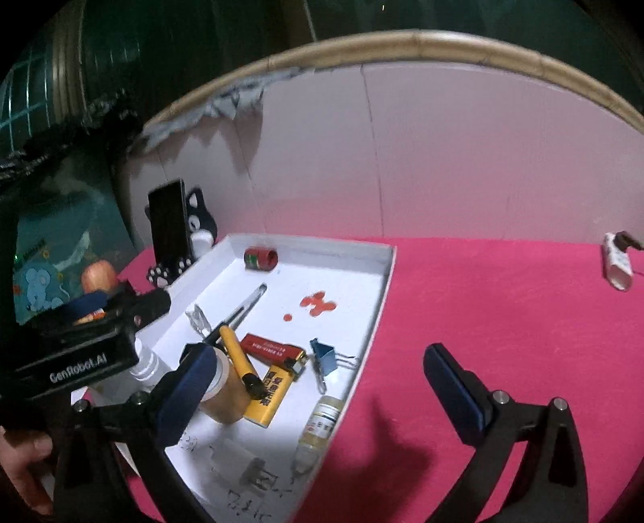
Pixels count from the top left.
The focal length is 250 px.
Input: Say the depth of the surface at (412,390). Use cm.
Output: Its depth is about 17.2 centimeters.
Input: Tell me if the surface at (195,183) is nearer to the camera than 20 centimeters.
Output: no
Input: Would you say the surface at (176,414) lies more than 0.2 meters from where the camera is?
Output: no
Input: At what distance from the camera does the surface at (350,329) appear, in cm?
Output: It's about 23.5 centimeters away.
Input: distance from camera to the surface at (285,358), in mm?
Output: Roughly 186 millimeters.
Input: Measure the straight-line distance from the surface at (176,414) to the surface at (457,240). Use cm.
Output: That's roughly 36.9 centimeters.
